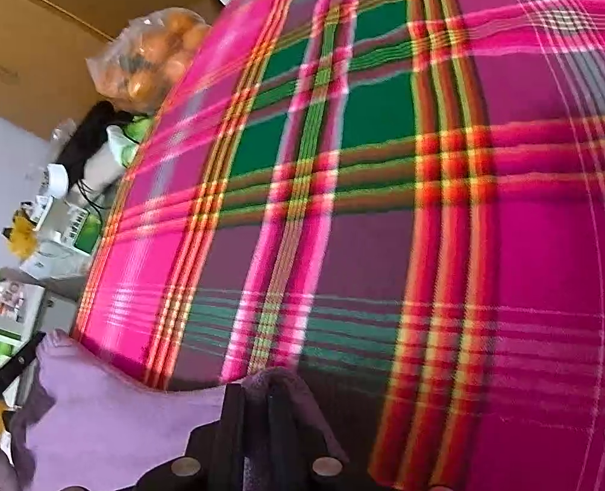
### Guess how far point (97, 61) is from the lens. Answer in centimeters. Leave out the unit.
64

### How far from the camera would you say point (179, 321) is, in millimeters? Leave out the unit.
181

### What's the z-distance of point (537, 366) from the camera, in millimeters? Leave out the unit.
81

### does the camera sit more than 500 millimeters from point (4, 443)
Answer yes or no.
Yes.

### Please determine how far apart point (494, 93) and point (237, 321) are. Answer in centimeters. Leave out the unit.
14

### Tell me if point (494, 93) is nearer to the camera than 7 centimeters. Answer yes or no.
No.

